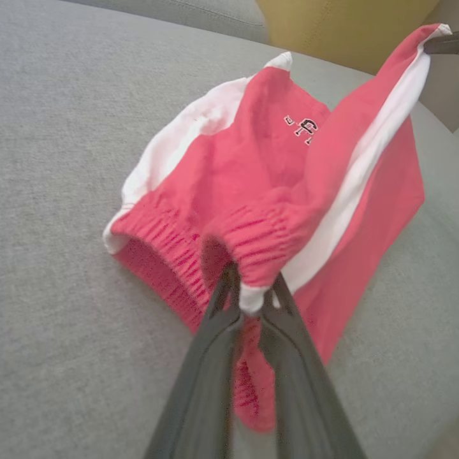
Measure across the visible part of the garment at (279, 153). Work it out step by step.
True span ~ 18.6 cm
Edge pixels: (193, 102), (402, 227)
Span in the image = sqrt((402 - 193)**2 + (227 - 102)**2) = 244 px
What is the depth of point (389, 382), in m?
0.211
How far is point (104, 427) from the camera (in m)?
0.124
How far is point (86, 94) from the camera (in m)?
0.207
